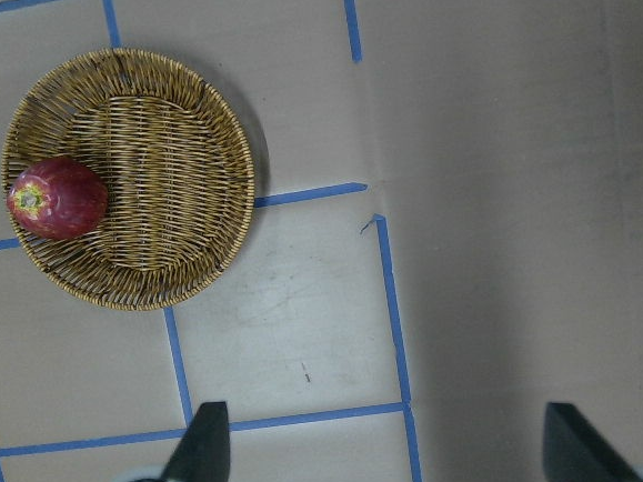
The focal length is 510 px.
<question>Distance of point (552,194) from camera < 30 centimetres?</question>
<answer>No</answer>
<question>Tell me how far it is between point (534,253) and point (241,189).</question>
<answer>Close to 29.9 centimetres.</answer>
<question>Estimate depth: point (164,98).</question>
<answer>It's 51.2 centimetres away.</answer>
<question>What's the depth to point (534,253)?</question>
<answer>It's 51.0 centimetres away.</answer>
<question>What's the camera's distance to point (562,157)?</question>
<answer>Around 49.9 centimetres.</answer>
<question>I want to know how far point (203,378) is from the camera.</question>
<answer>That's 55.1 centimetres.</answer>
